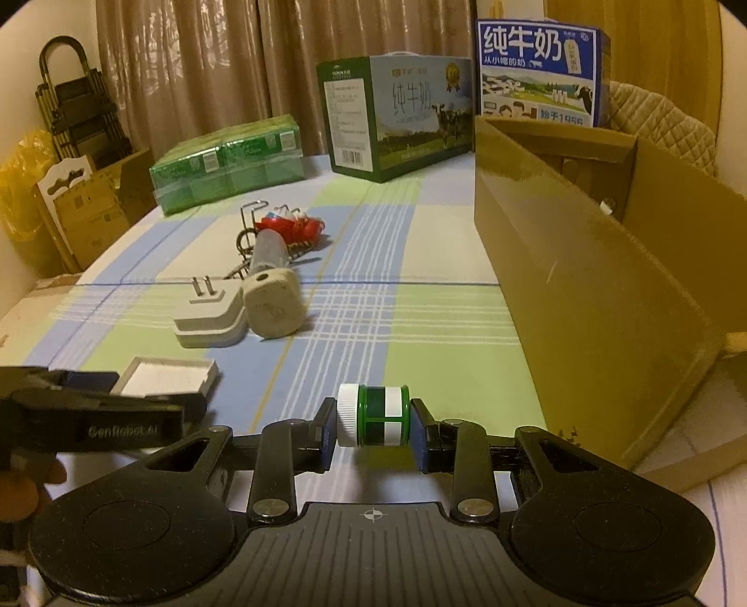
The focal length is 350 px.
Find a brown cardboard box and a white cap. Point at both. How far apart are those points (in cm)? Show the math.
Brown cardboard box: pixel (99, 207), depth ~ 89.8 cm
White cap: pixel (348, 391), depth ~ 13.8 cm
Difference across the image ~ 104.9 cm
Depth difference = 89.8 - 13.8 = 76.0 cm
Straight-line distance = sqrt(difference across the image**2 + depth difference**2) = sqrt(104.9**2 + 76.0**2) = 129.5 cm
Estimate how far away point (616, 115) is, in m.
0.461
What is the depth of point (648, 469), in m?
0.093
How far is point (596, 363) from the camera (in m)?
0.124
